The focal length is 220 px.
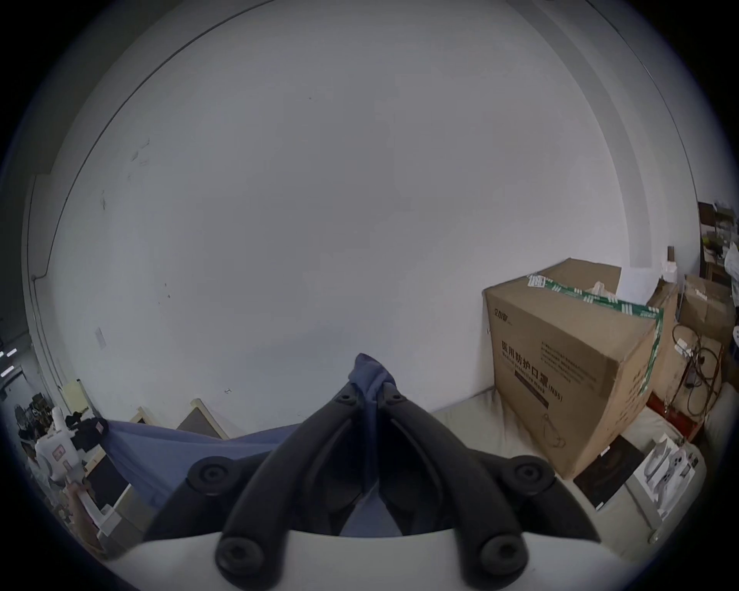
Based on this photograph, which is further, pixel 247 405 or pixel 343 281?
pixel 247 405

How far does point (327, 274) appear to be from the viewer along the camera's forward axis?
2.525 ft

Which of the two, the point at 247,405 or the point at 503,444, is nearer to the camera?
the point at 503,444

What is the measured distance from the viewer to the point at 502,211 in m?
0.722

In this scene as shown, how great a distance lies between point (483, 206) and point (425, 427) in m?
0.865

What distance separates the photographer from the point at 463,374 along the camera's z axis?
34.95 inches

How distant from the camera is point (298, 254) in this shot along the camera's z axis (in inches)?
29.51

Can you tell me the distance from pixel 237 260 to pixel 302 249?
0.275 m

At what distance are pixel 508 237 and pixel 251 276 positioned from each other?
40.32 inches

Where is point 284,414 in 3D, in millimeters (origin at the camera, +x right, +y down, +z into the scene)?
(-414, 576, 913)

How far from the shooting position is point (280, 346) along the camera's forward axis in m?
0.829

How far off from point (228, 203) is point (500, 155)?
110.4 cm

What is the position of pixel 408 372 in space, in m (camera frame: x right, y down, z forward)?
(0.163, 0.320, 0.872)

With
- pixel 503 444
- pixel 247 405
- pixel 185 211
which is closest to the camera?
pixel 503 444

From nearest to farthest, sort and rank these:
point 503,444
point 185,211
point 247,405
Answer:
point 503,444
point 185,211
point 247,405

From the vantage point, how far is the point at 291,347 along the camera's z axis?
32.75 inches

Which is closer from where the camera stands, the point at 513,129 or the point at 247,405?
the point at 513,129

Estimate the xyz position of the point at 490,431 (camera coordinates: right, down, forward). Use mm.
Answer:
(482, 539, 672)

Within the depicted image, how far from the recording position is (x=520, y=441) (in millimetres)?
563

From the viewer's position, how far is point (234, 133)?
61.8cm

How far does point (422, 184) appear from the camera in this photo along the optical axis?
27.55 inches

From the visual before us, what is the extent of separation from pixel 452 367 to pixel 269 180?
105.5 cm

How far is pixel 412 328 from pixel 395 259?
0.273 metres
